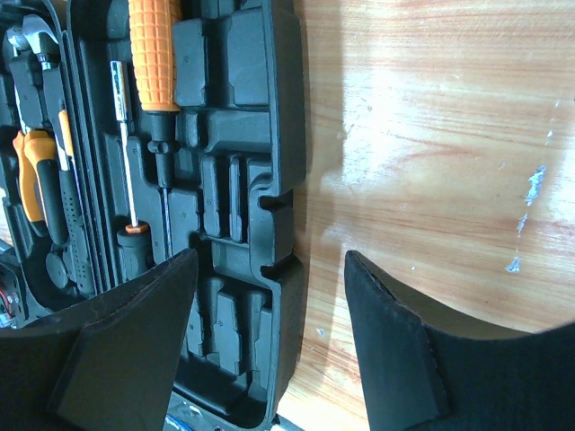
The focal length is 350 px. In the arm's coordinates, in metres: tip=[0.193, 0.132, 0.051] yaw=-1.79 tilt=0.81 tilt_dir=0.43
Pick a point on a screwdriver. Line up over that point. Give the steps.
Screwdriver: at (153, 18)
Spot straight below the gripper: (294, 245)
Error right in the picture: about -0.073 m
Error up in the picture: about 0.105 m
Picture right, in the arm's axes = (cos(yaw), sin(yaw)) = (cos(-1.79), sin(-1.79)) = (-0.217, -0.976)
Picture up, in the arm's axes = (-sin(yaw), cos(yaw)) = (0.976, -0.217)
Move = error right * picture right + error up * picture up = -0.073 * (-0.217, -0.976) + 0.105 * (0.976, -0.217) = (0.118, 0.048) m
Goal = tip + move = (0.193, 0.132) + (0.118, 0.048) = (0.311, 0.180) m
Length of the move = sqrt(0.118^2 + 0.048^2) = 0.127 m
Already lined up (within 0.02 m)? 0.127 >= 0.02, so no
